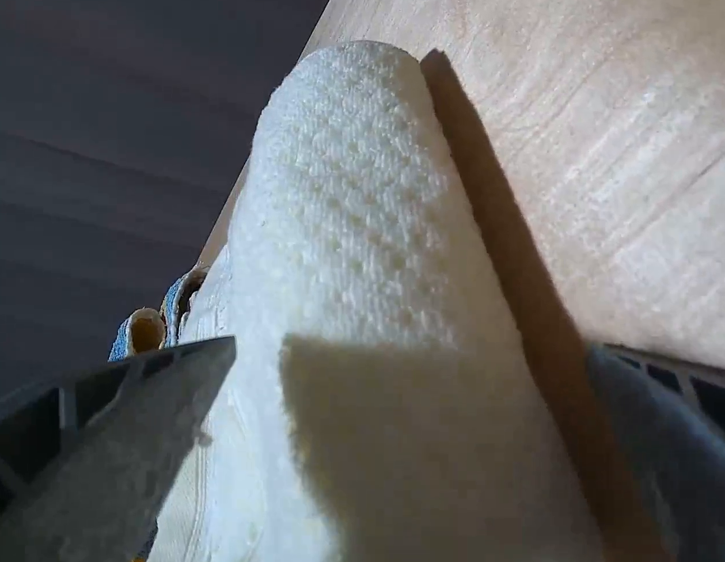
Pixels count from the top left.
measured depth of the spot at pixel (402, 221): 126 millimeters
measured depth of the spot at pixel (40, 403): 78 millimeters
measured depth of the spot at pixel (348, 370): 112 millimeters
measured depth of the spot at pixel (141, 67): 893 millimeters
